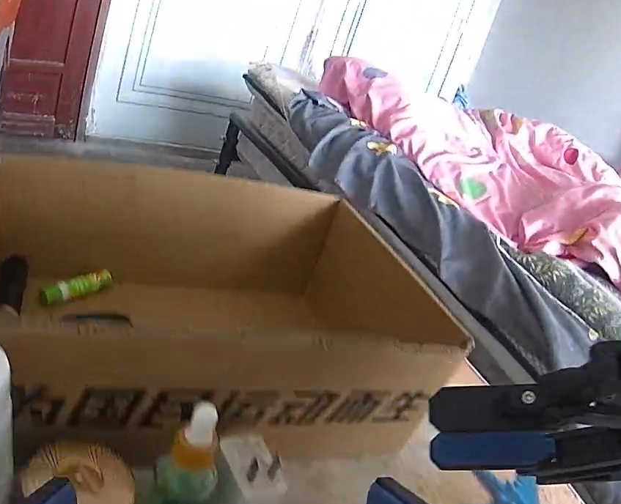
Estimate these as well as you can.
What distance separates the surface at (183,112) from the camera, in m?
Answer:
From the viewpoint of this photo, the surface at (183,112) is 2.21m away.
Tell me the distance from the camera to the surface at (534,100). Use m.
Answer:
The range from the camera to the surface at (534,100) is 2.83m.
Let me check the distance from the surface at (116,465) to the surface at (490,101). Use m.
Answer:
The segment joining the surface at (116,465) and the surface at (490,101) has a length of 3.20m.
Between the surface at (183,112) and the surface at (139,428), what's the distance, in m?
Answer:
Measured in 3D, the distance from the surface at (183,112) to the surface at (139,428) is 2.09m.
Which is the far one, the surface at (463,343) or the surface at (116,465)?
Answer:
In terms of distance to the camera, between the surface at (463,343) and the surface at (116,465) the larger belongs to the surface at (463,343).
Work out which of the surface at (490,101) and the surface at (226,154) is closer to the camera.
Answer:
Out of the surface at (490,101) and the surface at (226,154), closest to the camera is the surface at (226,154).
